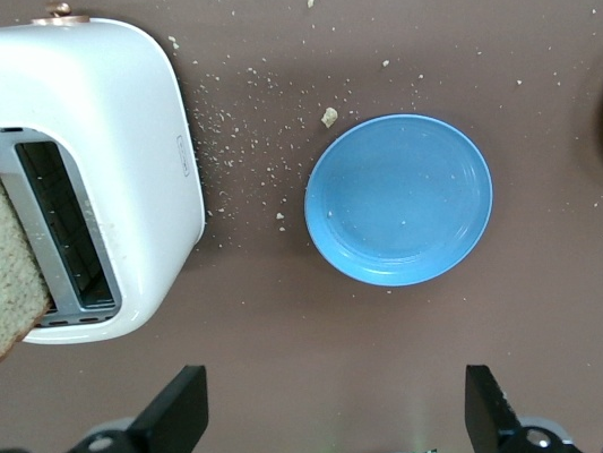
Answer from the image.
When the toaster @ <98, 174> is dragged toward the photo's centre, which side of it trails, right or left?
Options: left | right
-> left
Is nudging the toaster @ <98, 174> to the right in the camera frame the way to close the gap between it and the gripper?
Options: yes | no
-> yes
